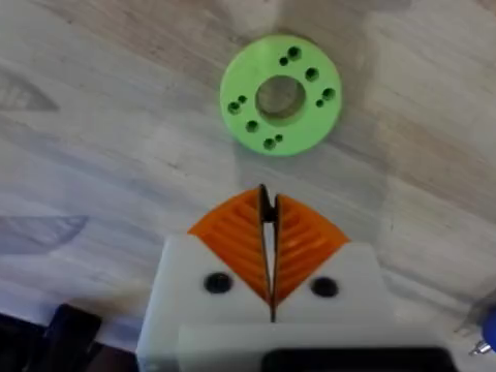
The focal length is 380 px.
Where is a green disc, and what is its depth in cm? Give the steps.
Pixel: (280, 56)
Endpoints: (220, 95), (341, 95)
Size in the image = 341 − 220 = 121 px
Real size ≈ 8.6 cm
Distance = focal length × real size ÷ size in the image = 380 × 8.6 ÷ 121 = 27.0 cm
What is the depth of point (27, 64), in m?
0.271
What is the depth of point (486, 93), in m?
0.292
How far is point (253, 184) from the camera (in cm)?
32.4
